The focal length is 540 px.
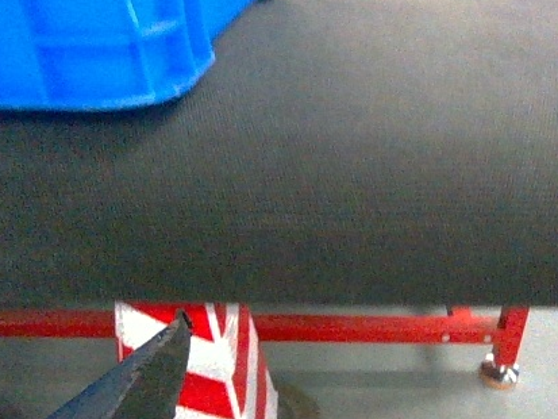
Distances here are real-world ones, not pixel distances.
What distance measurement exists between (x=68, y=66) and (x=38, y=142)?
0.03 metres

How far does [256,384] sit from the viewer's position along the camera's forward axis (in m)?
0.82

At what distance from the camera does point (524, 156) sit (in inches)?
8.26

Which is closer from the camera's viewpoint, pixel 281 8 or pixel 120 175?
pixel 120 175

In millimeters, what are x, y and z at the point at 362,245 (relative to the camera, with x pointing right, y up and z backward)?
(32, -14, -205)

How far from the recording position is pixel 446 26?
1.273 ft

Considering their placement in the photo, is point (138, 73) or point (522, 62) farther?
point (522, 62)

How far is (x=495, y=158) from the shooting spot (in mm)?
210

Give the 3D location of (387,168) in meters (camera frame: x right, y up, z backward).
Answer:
(0.043, 0.016, -0.212)

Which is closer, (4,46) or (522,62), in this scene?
(4,46)

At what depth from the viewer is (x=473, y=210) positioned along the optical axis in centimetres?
20.2

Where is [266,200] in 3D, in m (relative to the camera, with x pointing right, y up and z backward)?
(-0.004, 0.003, -0.208)

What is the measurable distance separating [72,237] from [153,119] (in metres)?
0.06

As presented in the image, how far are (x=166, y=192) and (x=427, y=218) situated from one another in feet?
0.33

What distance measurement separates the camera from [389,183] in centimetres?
20.9

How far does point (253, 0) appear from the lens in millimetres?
483

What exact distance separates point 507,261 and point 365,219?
2.29 inches

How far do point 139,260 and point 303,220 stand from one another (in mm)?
66

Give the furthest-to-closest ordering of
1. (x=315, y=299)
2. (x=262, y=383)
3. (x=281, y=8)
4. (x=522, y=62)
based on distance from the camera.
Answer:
(x=262, y=383) > (x=281, y=8) > (x=522, y=62) > (x=315, y=299)

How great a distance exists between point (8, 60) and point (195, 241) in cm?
10.1

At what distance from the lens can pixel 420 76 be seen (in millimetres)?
283

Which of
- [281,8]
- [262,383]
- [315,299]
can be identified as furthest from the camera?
[262,383]

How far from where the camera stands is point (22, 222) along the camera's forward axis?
221mm
